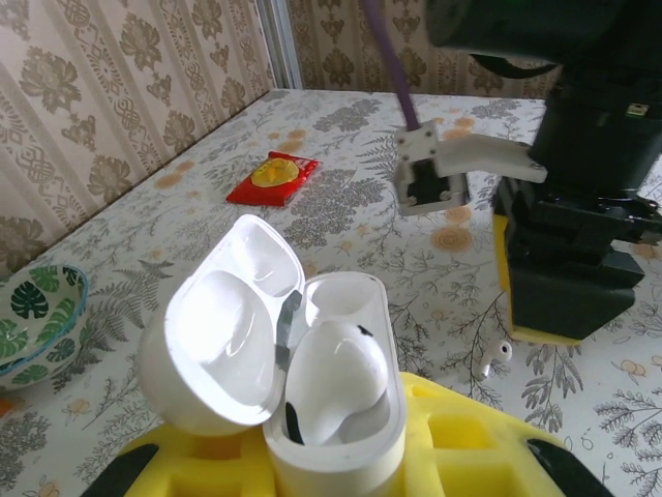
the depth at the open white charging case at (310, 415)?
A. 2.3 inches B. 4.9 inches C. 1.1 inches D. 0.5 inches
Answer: A.
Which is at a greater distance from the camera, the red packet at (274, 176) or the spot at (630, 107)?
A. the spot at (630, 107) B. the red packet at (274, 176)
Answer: B.
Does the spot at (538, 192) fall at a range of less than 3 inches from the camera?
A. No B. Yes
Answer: A.
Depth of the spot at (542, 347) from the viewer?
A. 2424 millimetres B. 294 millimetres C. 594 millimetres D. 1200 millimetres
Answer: B.
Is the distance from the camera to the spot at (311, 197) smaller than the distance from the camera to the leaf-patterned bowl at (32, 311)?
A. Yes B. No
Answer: B.
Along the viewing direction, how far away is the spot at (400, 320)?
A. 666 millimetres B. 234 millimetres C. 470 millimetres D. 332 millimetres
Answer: D.
